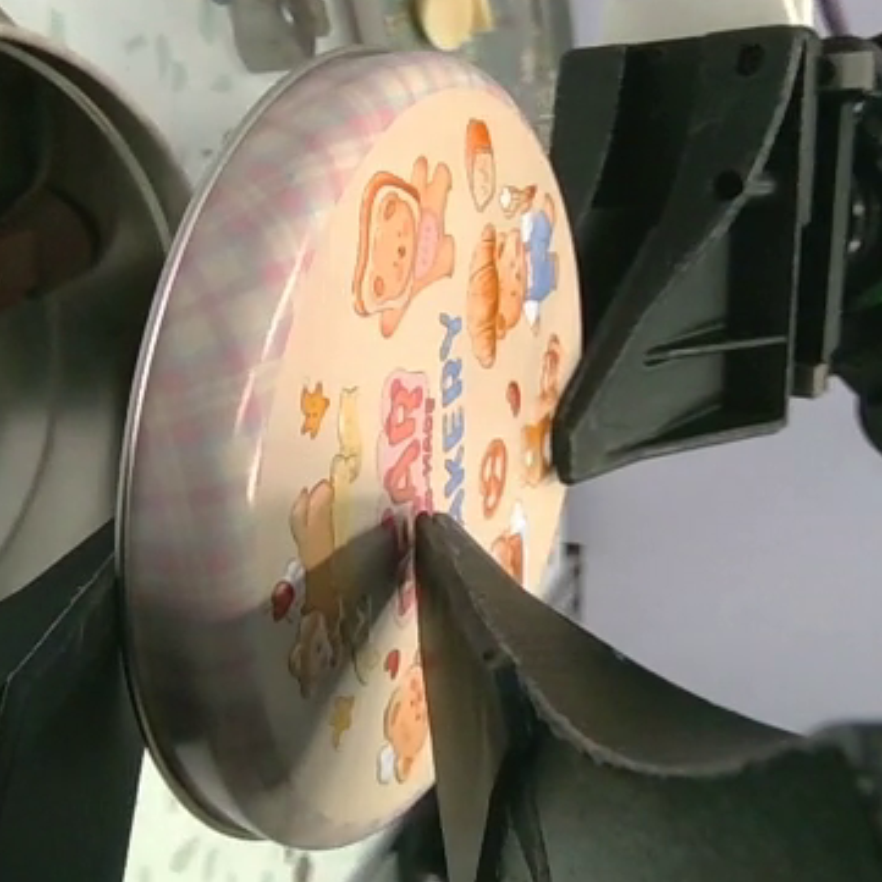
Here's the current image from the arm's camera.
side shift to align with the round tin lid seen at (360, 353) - Right by 0.011 m
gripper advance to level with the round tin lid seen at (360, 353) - 0.007 m
